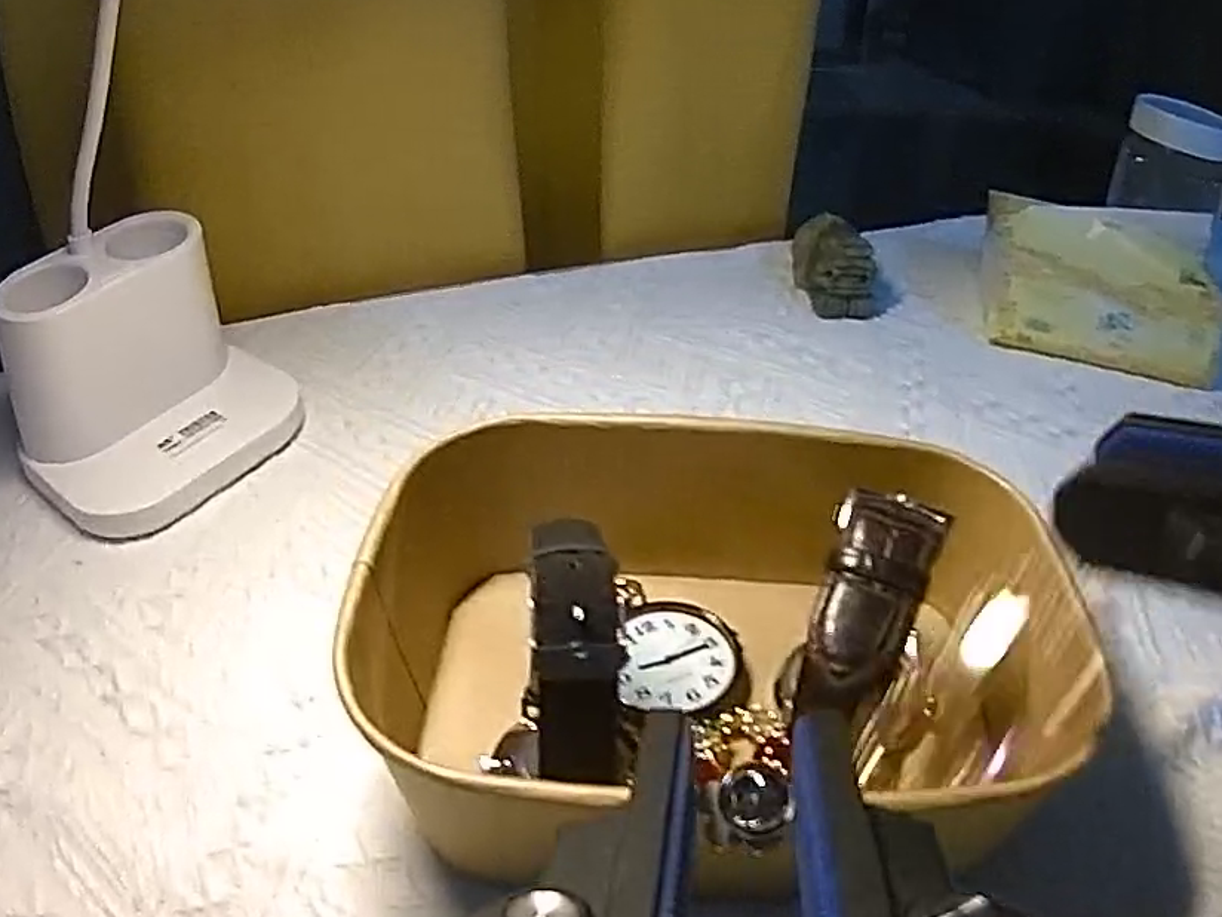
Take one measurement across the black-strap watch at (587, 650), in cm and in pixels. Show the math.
Physical size ≈ 1.7 cm
Edge pixels: (531, 652), (623, 650)
Size in the image = √((623 - 531)² + (652 - 650)²) = 92 px
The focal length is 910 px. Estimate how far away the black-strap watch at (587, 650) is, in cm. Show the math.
Distance = focal length × physical size / size in the image = 910 × 1.7 / 92 = 16.8 cm
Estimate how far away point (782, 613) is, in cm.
26.4
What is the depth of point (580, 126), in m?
0.42
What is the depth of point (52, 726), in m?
0.20
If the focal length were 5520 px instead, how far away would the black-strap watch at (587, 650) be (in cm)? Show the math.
Distance = focal length × physical size / size in the image = 5520 × 1.7 / 92 = 102.0 cm
